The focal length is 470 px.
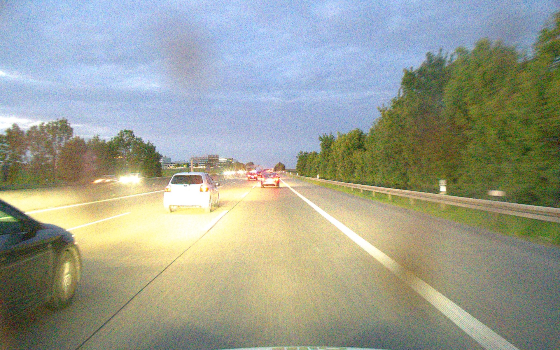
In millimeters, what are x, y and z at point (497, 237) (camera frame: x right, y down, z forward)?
(5205, 1515, 11512)

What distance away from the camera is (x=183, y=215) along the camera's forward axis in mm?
17213

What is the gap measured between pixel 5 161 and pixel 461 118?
55.9m

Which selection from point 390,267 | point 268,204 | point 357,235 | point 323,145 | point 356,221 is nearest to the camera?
point 390,267

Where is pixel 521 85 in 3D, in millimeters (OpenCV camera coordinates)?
(9041, -3151, 17978)

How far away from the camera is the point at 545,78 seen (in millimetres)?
17741

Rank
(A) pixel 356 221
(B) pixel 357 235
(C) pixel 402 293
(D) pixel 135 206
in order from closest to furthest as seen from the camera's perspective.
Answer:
(C) pixel 402 293 < (B) pixel 357 235 < (A) pixel 356 221 < (D) pixel 135 206

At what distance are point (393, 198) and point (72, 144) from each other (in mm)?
66756

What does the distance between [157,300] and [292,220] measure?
394 inches

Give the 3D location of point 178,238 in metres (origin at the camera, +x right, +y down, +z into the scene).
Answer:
(-2.46, 1.47, 10.95)

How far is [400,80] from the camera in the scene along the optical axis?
1200 inches

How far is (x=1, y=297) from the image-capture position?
389cm

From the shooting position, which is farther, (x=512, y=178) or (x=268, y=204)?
(x=268, y=204)

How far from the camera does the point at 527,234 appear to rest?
1163 centimetres

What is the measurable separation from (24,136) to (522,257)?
215 feet

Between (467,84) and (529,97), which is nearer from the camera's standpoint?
(529,97)

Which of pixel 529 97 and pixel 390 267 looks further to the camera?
pixel 529 97

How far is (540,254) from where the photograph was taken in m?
9.07

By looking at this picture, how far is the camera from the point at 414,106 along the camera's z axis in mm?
30079

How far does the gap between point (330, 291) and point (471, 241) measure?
5820 mm

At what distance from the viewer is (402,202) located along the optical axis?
23.3 metres

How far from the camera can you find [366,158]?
4756 cm

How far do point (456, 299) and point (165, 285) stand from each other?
3.84 meters
